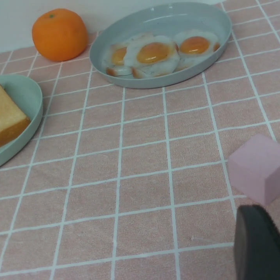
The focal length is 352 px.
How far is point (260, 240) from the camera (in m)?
0.084
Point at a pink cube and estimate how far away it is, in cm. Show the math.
Position in the image: (262, 167)
Endpoints: (243, 193), (278, 143)
Apparent size = √((278 − 243)² + (193 − 143)²) = 61 px
True size ≈ 4.9 cm
Distance = focal length × true size ÷ apparent size = 352 × 4.9 ÷ 61 = 28.3 cm
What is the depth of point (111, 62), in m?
0.481
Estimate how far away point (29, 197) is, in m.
0.339
